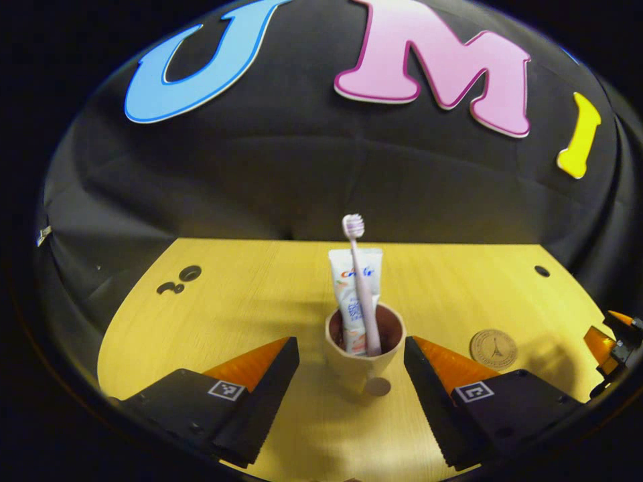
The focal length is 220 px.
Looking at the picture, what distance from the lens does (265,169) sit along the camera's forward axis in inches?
12.57

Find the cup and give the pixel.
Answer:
(361, 355)

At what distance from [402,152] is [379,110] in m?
0.084

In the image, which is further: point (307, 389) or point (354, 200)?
point (354, 200)

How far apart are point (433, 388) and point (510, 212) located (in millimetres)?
490

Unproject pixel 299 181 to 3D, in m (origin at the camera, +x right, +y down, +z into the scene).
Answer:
(-0.038, -0.110, 0.336)

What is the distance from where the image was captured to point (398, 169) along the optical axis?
307 millimetres

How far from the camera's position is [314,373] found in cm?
21.7

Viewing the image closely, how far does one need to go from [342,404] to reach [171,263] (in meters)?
0.461

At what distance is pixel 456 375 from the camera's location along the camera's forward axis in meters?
0.072

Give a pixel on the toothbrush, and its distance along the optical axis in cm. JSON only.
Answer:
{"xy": [360, 281], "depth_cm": 17.8}

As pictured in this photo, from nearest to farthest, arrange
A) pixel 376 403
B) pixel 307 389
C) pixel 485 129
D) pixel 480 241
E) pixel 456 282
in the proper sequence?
1. pixel 376 403
2. pixel 307 389
3. pixel 485 129
4. pixel 456 282
5. pixel 480 241

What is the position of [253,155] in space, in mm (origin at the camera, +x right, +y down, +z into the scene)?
(-110, -149, 300)

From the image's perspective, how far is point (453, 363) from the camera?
84 mm

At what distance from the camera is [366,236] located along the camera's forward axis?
42.8 centimetres

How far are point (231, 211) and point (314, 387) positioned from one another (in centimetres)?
36.4

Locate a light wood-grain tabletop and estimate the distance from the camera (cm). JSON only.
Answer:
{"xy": [241, 315], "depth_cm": 29.8}

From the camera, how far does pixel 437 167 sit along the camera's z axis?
0.969 ft

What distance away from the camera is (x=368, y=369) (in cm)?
16.1

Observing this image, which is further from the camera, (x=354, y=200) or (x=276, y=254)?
(x=276, y=254)
